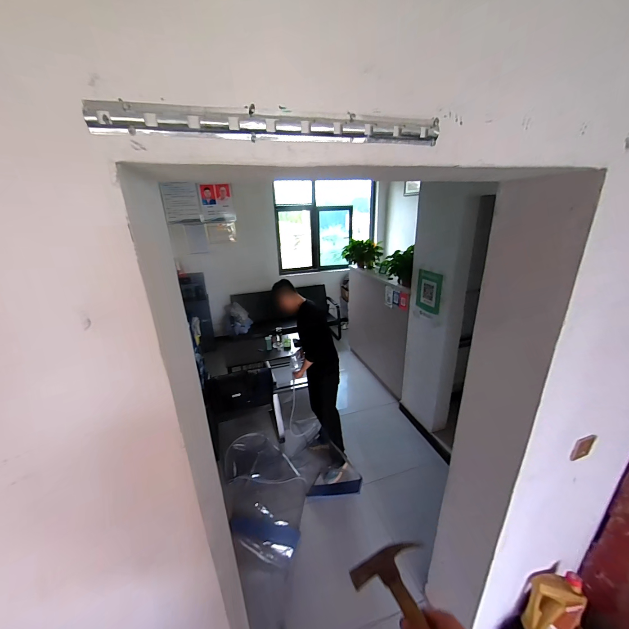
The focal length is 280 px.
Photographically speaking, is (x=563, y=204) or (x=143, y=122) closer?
(x=143, y=122)

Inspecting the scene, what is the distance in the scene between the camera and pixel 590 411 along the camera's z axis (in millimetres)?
1191

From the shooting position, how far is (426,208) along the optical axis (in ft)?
6.92

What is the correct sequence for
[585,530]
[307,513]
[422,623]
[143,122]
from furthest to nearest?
1. [307,513]
2. [585,530]
3. [422,623]
4. [143,122]

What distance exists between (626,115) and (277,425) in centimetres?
257.1

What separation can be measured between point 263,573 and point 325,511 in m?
0.47

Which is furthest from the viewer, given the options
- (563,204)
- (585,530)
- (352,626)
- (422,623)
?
(352,626)

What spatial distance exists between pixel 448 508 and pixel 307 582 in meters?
0.95

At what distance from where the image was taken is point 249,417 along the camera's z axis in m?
2.60

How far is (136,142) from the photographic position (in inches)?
14.11

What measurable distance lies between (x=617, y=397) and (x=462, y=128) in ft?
4.39

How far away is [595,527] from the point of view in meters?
1.25

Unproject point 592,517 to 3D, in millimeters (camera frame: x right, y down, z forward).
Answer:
(1236, 902, 1248)

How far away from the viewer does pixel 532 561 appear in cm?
134.1

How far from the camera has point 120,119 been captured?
0.34m

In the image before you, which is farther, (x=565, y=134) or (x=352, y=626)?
(x=352, y=626)

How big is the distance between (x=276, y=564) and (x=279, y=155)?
6.970ft

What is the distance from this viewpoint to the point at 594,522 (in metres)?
1.25

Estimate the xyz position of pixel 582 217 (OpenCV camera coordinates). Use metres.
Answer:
(0.639, -0.231, 0.670)

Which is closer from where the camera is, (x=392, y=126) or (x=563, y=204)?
(x=392, y=126)

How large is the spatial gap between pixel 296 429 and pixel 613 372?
211.7 cm

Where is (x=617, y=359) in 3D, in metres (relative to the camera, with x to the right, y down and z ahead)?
(1.243, 0.185, 1.151)

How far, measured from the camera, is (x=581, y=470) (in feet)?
4.05
